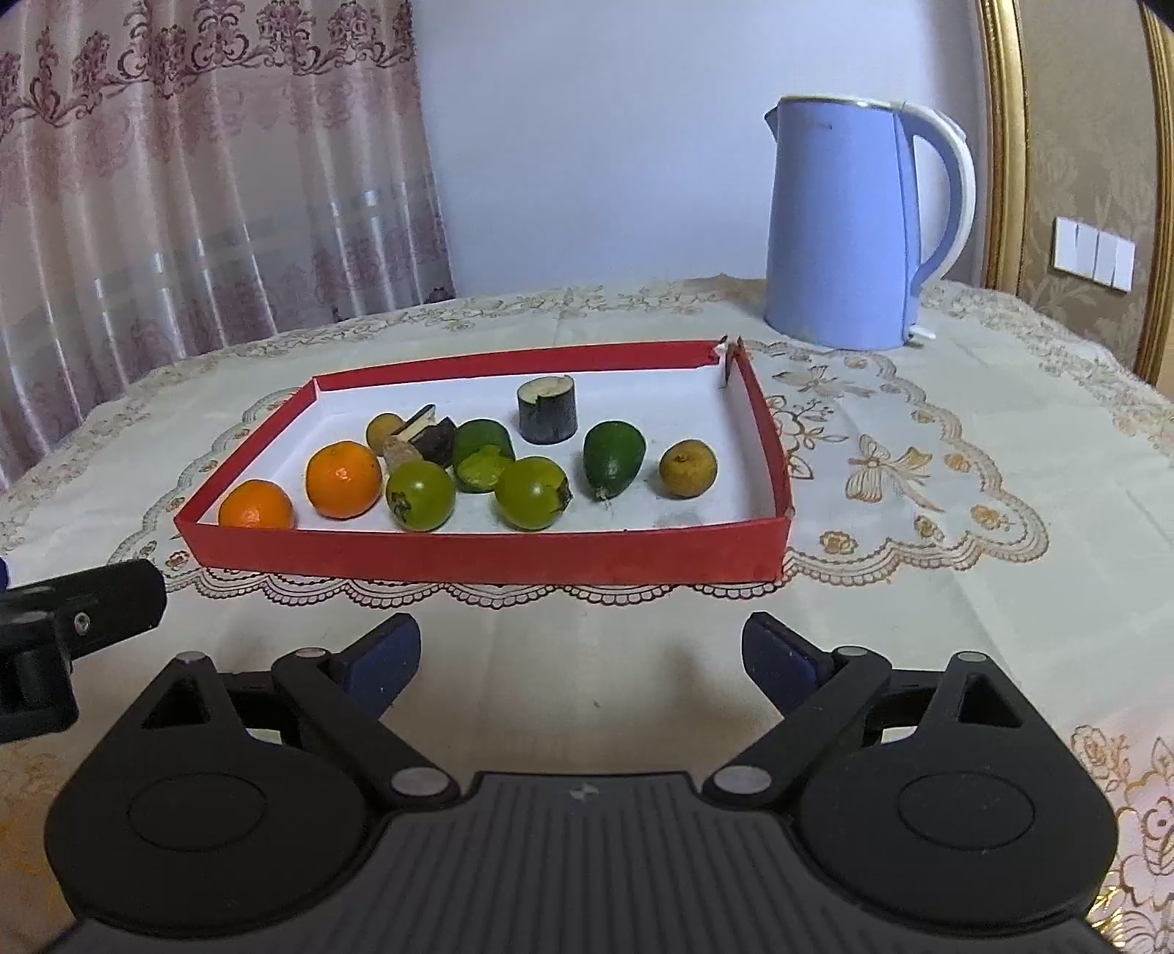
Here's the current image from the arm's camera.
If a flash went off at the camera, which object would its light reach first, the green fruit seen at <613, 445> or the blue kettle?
the green fruit
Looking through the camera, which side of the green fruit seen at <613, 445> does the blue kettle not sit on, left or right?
left
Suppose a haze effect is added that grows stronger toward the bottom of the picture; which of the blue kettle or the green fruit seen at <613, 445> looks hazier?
the green fruit
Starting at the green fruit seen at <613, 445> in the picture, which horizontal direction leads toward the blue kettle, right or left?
right
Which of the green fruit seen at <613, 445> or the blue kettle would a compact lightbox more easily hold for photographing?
the green fruit
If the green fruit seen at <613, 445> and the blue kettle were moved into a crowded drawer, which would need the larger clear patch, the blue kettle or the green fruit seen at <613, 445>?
the blue kettle
